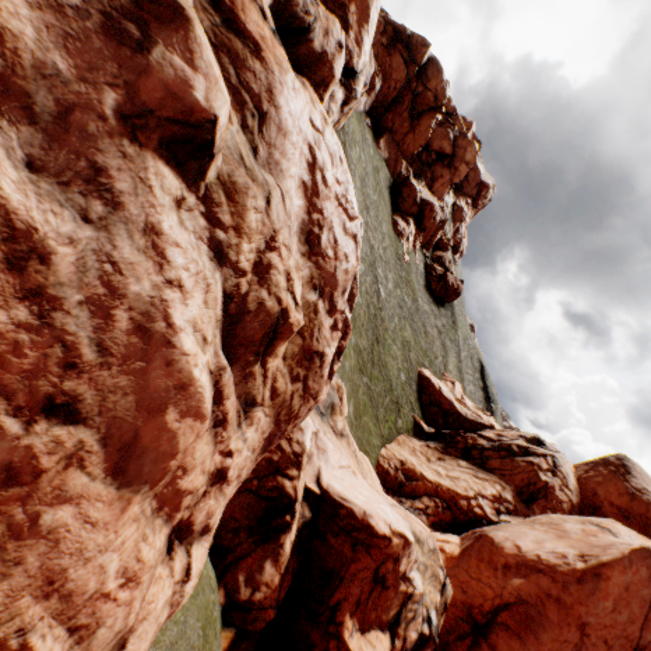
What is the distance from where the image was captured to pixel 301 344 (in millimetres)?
5830

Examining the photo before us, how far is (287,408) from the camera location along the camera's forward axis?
19.2 feet

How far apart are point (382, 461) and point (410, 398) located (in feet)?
35.3

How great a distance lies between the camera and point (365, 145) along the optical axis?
46.7 meters

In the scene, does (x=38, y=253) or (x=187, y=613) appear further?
(x=187, y=613)

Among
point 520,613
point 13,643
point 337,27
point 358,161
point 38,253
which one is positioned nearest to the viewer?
point 38,253

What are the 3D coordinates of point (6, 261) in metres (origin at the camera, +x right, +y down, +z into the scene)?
(-1.77, -0.35, 2.63)

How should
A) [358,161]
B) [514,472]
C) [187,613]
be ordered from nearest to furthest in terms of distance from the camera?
[187,613], [514,472], [358,161]

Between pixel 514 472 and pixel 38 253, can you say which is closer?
pixel 38 253

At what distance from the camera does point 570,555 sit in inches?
796

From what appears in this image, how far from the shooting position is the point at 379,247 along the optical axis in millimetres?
45612

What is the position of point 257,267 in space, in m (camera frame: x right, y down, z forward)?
(-0.65, -0.57, 4.47)

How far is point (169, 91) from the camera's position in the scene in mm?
3130

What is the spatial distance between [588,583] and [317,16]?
76.8 ft

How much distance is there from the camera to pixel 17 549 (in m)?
3.05

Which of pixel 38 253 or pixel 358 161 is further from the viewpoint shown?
pixel 358 161

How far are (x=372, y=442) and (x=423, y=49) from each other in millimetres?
46328

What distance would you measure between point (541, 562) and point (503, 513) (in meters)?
10.7

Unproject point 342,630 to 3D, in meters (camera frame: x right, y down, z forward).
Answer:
(0.47, 7.50, 10.92)

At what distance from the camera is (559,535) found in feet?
73.1

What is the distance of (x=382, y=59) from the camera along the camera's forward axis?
4937 cm

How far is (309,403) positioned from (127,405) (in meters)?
3.21

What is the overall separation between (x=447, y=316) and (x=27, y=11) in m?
63.5
